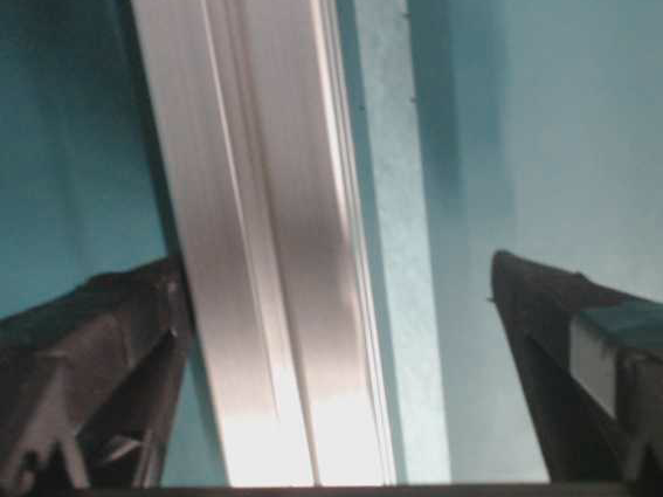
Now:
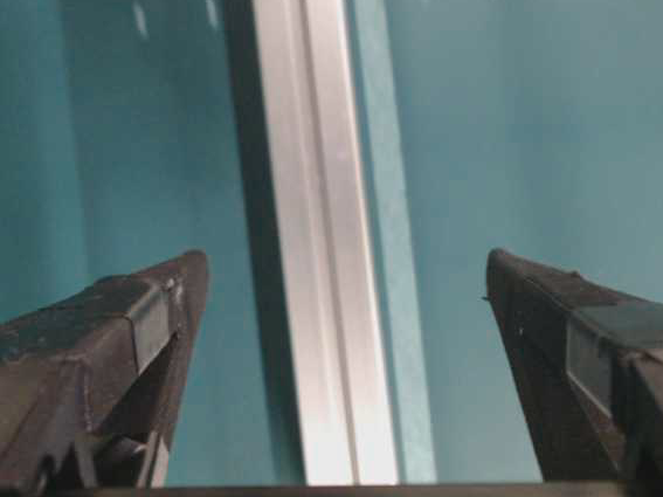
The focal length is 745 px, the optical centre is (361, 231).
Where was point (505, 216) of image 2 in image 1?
[575, 44]
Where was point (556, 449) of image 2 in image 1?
on the gripper
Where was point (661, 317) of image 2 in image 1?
on the gripper
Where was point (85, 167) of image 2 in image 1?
out of view
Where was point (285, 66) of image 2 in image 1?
out of view
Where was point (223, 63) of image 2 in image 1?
out of view
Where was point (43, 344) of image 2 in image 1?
on the gripper
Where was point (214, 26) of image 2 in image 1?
out of view
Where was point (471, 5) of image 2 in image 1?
out of view
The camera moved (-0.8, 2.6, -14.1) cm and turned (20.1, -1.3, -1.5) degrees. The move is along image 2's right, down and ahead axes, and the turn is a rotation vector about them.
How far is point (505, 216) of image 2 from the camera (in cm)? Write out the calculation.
Same point in image 1: (575, 44)
Lens distortion: small
Without the rotation = (575, 44) rotated by (-20.1, 1.3, 1.5) degrees = (590, 315)
Parallax in y = 315 − 216 = 99 px
Pixels from centre = 315 − 231 = 84 px
Depth = (focal length × move down − pixels from centre × move ahead) ÷ parallax = (745 × 2.6 − 84 × (-14.1)) ÷ 99 = (1937 − (-1184.4)) ÷ 99 = 3121.4 ÷ 99 = 31.5 cm
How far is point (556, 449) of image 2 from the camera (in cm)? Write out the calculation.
Same point in image 1: it moves with the camera, so can't triangulate
Depth ≈ 12.7 cm
